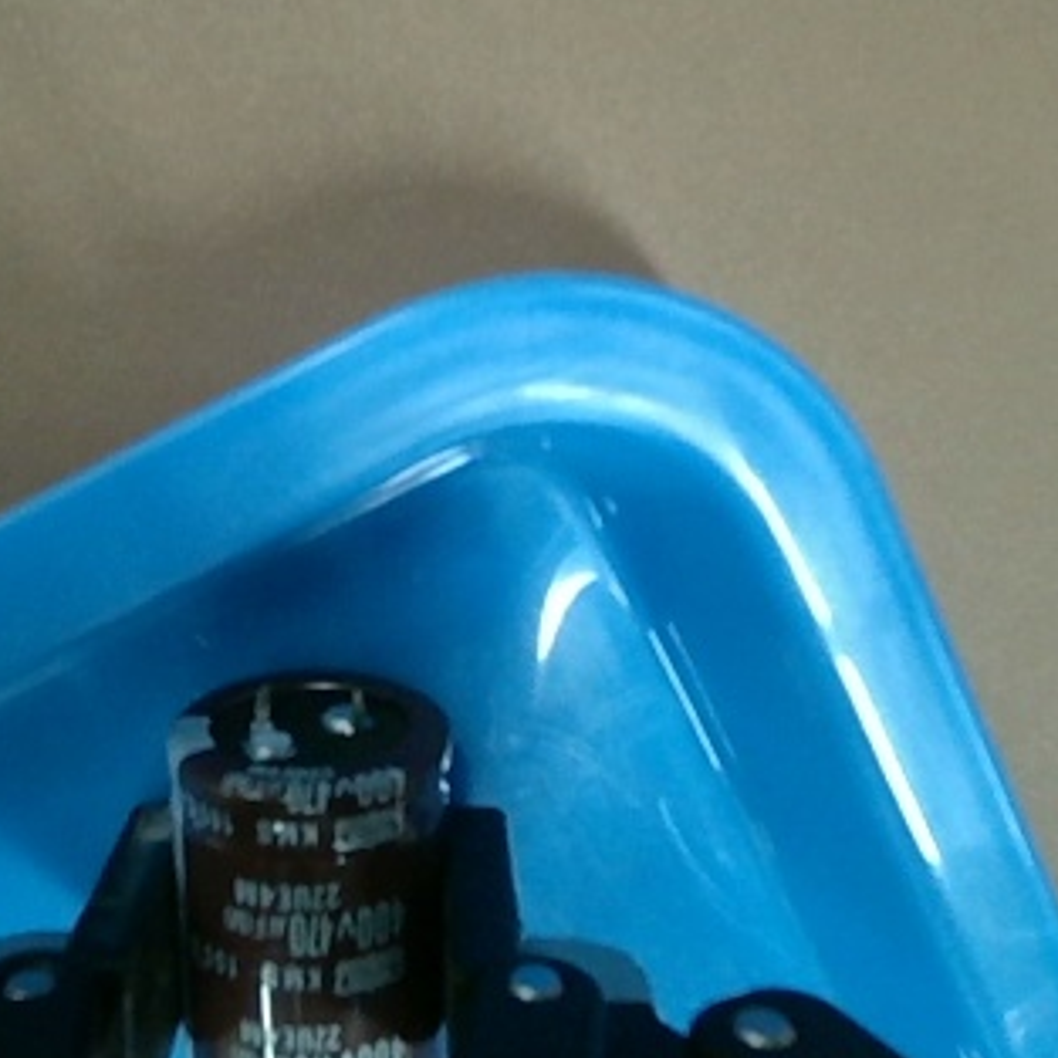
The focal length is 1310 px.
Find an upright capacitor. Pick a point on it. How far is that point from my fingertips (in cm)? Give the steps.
Where the fingertips would meet: at (313, 929), depth ~ 16.4 cm
Upright capacitor: at (309, 958), depth ~ 13.1 cm
Ahead = object depth - fingertip depth = 13.1 - 16.4 = -3.3 cm
Right of the fingertips ~ 0.2 cm
Down from the fingertips ~ -1.0 cm
Total distance = sqrt(ahead**2 + right**2 + down**2) = sqrt((-3.3)**2 + 0.2**2 + (-1.0)**2) = 3.5 cm
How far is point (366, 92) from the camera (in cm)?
14.1
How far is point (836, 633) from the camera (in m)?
0.13
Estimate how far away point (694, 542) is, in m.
0.14
